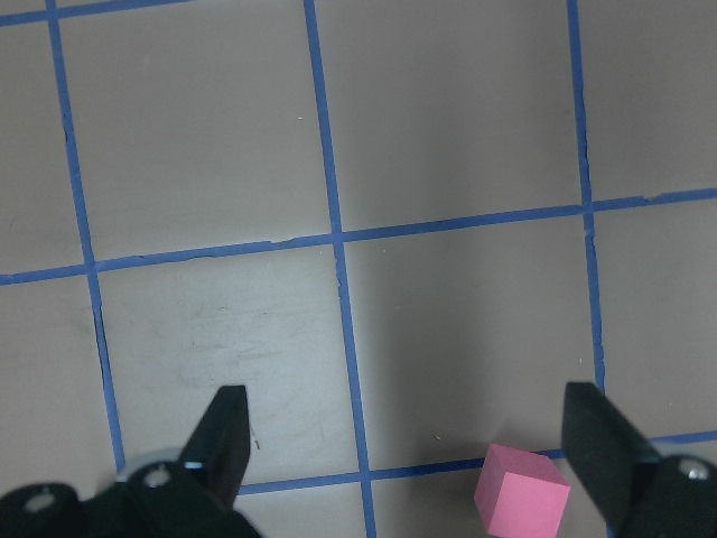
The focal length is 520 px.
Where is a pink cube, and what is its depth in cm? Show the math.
Location: (521, 491)
Endpoints: (476, 485), (565, 507)
Apparent span = √((565 − 476)² + (507 − 485)²) = 92 px
Physical span ≈ 8.2 cm
Depth = focal length × physical span ÷ apparent span = 520 × 8.2 ÷ 92 = 46.3 cm
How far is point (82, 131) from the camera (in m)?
0.488
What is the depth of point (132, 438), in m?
0.512
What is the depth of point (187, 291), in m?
0.500
